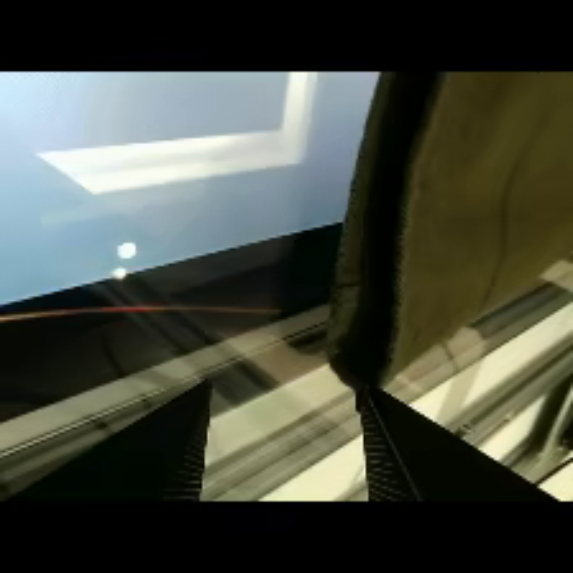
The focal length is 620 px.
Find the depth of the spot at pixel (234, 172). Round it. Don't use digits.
Eighteen centimetres

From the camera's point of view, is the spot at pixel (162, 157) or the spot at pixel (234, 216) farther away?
The spot at pixel (234, 216)

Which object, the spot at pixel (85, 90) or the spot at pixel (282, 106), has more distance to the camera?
The spot at pixel (282, 106)

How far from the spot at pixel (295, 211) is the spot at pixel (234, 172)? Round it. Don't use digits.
Three centimetres

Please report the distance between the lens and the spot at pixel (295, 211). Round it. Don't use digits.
Twenty-one centimetres

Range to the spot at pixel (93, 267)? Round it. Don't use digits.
Sixteen centimetres

